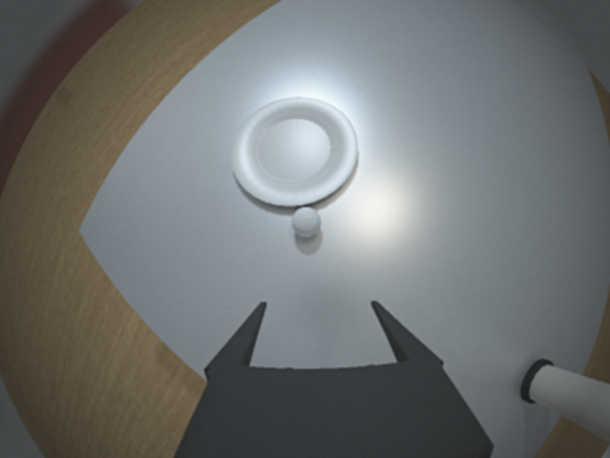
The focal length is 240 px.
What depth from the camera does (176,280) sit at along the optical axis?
345mm

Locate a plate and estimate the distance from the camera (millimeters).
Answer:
[294, 150], 368 millimeters

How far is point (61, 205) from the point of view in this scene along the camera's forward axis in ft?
4.074

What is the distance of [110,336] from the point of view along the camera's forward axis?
3.273 feet

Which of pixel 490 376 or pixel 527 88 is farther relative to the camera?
pixel 527 88

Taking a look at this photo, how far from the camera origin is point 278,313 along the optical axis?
32.3 centimetres

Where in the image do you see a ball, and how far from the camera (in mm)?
(306,222), 306 mm

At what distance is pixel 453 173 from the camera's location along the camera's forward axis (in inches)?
13.48

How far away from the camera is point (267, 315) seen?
0.324 metres

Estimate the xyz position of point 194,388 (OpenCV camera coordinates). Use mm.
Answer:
(-534, 771, 915)

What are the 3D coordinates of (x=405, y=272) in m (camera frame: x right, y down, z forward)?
(0.142, 0.061, 0.319)

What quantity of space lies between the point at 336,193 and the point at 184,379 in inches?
45.99

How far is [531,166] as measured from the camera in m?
0.331

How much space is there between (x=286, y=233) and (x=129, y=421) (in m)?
1.678

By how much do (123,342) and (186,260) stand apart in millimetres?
1199

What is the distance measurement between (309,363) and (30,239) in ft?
9.246

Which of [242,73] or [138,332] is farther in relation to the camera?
[138,332]

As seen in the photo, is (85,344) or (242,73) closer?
(242,73)

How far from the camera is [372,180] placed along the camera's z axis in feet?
1.152
